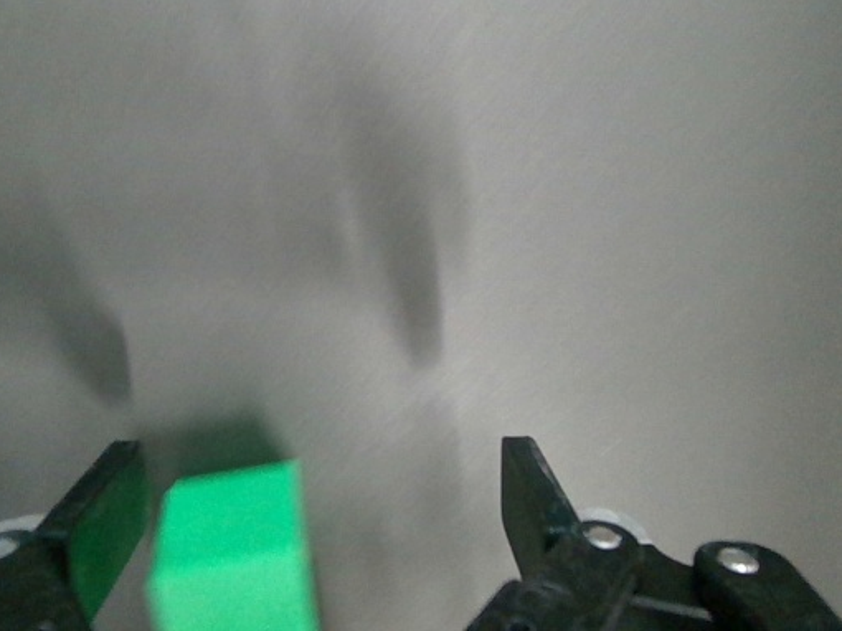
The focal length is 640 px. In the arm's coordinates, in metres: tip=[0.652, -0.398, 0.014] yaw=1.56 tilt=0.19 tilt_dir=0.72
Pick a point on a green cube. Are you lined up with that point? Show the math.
Green cube: at (235, 549)
Going straight down, the gripper lands at: (321, 440)
Gap right in the picture ≈ -0.022 m
Gap up in the picture ≈ -0.003 m
Picture right, in the arm's axes = (cos(yaw), sin(yaw)) = (cos(1.56), sin(1.56)) = (0.011, 1.000)
Picture up, in the arm's axes = (-sin(yaw), cos(yaw)) = (-1.000, 0.011)
Move = gap right * picture right + gap up * picture up = -0.022 * (0.011, 1.000) + (-0.003) * (-1.000, 0.011) = (0.003, -0.022) m
Target = tip + move = (0.652, -0.398) + (0.003, -0.022) = (0.655, -0.420) m
Length of the move = sqrt(0.003^2 + (-0.022)^2) = 0.022 m
Lined up (within 0.02 m)? 0.022 >= 0.02, so no
